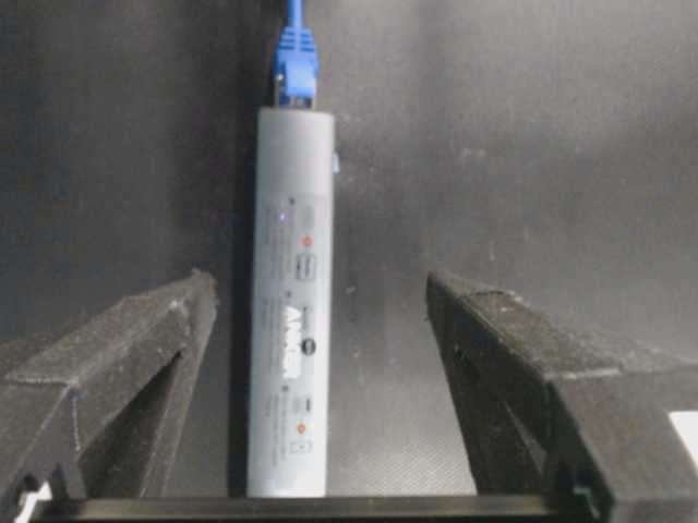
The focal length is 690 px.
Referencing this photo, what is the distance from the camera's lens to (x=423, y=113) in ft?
0.652

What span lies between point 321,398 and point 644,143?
0.119 meters

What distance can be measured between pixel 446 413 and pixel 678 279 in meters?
0.080

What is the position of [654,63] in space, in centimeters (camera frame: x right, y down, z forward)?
(9.2, -5.6, 20.0)

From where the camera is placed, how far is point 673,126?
0.661ft

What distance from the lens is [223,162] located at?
19.1cm

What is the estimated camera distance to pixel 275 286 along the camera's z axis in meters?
0.181

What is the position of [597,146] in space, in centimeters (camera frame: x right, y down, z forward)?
(7.6, -3.2, 20.2)

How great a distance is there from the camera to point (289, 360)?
18.0 centimetres

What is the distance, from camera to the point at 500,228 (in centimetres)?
20.2

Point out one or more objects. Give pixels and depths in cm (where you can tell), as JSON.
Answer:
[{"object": "hub", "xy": [292, 306], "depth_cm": 18.0}, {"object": "LAN cable", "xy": [296, 60]}, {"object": "dark bench", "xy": [524, 163], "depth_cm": 20.1}]

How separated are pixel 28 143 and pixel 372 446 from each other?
127 mm

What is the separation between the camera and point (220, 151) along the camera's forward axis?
191 mm

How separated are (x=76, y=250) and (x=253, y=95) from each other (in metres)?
0.064

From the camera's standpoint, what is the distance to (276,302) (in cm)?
18.0
